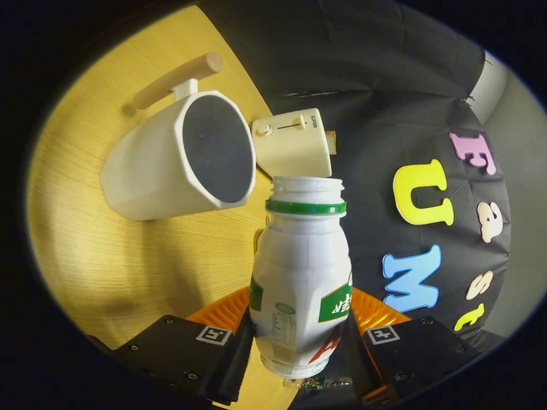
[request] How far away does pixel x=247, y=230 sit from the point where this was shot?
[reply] 40 centimetres
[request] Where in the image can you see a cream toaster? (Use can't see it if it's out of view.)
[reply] x=293, y=145
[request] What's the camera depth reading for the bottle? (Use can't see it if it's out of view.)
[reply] 8 centimetres
